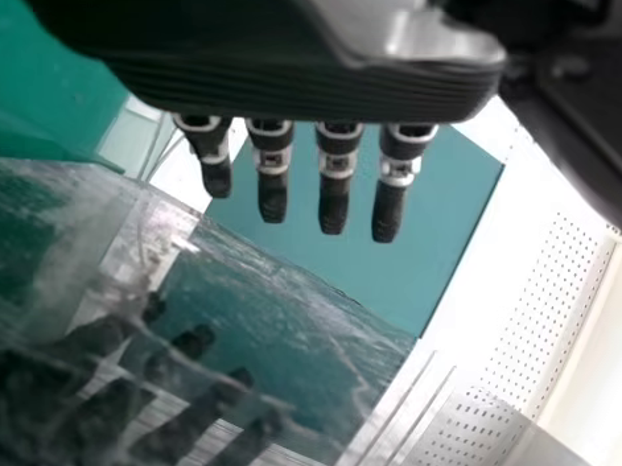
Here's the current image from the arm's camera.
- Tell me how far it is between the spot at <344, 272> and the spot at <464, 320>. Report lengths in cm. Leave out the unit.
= 26.8
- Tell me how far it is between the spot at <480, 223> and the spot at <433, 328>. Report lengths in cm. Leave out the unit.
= 21.2
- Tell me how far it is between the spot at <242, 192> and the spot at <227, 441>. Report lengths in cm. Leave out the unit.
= 73.5
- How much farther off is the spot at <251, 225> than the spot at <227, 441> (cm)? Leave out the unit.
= 74.0
